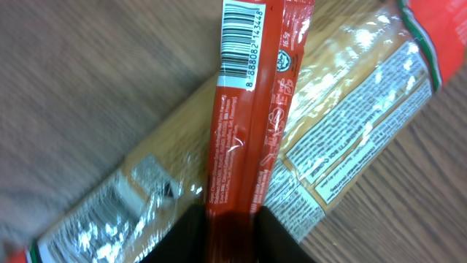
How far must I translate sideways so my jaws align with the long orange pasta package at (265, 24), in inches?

My estimate is 0.4 in to the right.

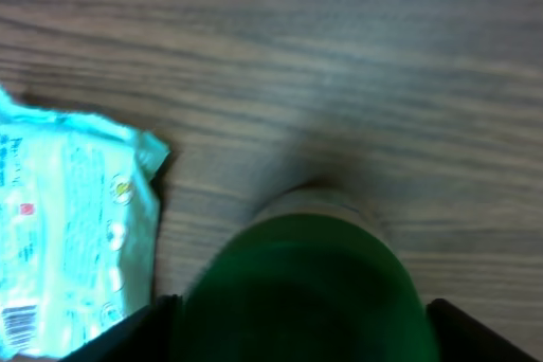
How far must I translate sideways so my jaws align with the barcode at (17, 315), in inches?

My estimate is 5.1 in to the left.

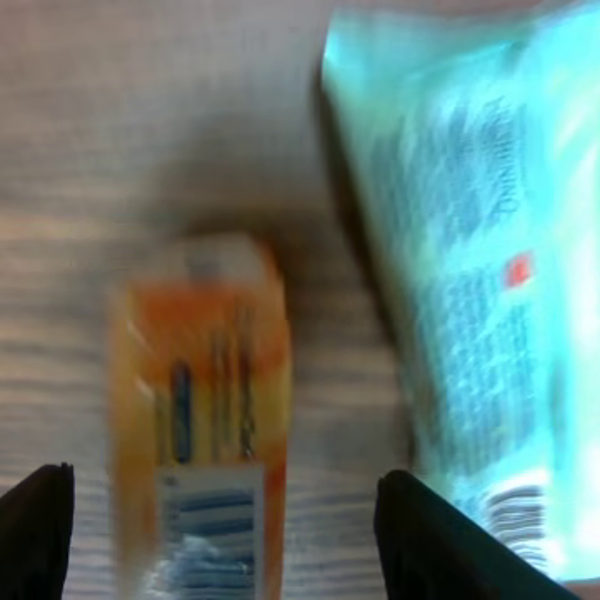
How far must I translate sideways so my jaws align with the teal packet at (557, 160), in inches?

My estimate is 2.2 in to the right.

